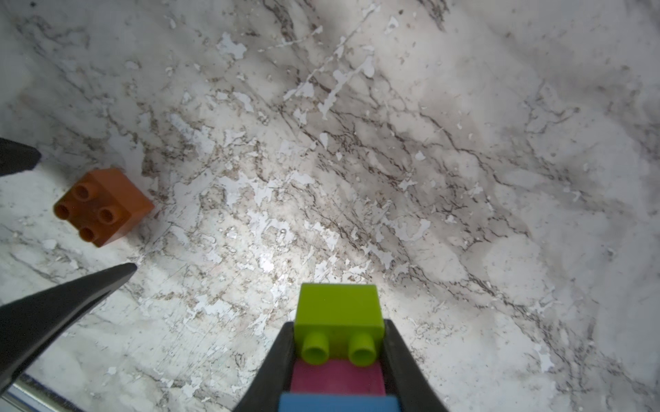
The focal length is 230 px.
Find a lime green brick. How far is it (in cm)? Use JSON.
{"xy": [340, 325], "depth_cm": 8.0}
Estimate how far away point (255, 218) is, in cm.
15.9
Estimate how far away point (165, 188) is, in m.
0.151
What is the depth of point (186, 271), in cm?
16.5
